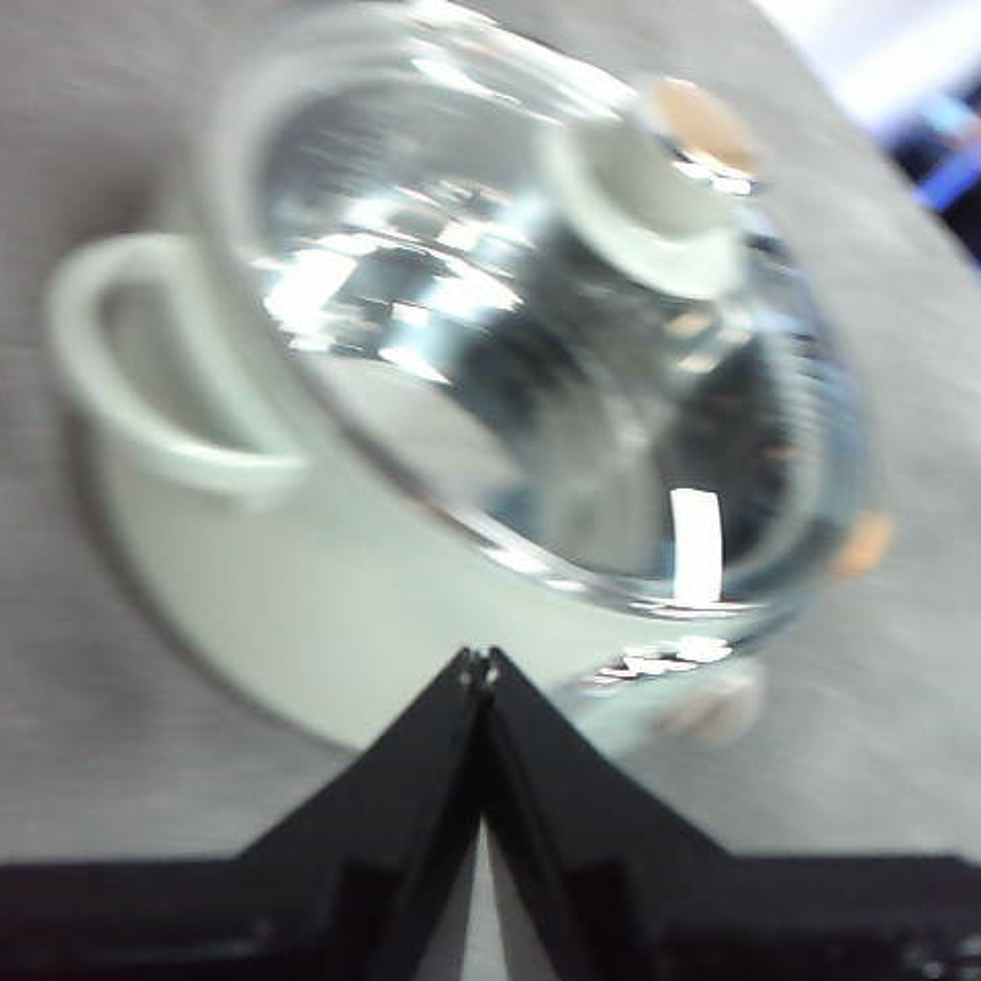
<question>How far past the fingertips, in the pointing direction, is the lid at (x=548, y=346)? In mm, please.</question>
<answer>roughly 298 mm</answer>
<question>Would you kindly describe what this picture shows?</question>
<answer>A blurry close-up shows a pale pot with a shiny, see-through lid resting on a grey surface, with a dark two-fingered gripper in front of it.</answer>
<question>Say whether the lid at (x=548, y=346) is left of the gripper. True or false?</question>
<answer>false</answer>
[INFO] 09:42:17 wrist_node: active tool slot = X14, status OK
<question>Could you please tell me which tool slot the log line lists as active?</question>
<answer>The active tool slot is X14.</answer>
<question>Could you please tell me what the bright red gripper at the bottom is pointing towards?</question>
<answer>The gripper is actually black.</answer>
